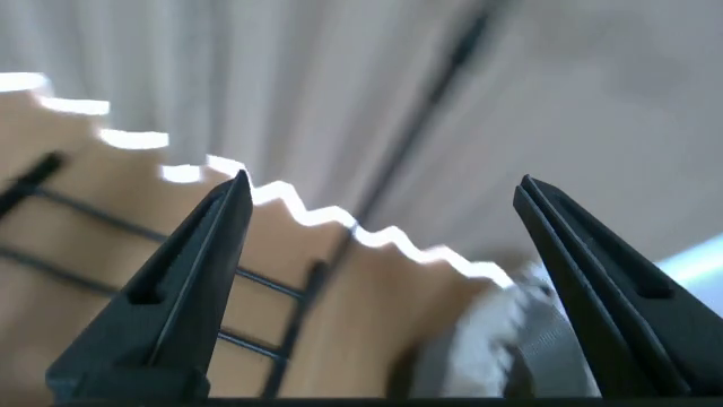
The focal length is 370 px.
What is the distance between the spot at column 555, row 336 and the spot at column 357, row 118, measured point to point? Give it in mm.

Close to 697 mm.

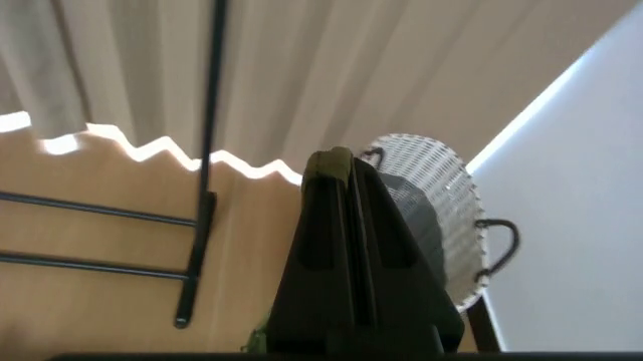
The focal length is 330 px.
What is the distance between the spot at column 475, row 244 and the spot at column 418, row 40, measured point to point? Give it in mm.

Close to 515 mm.

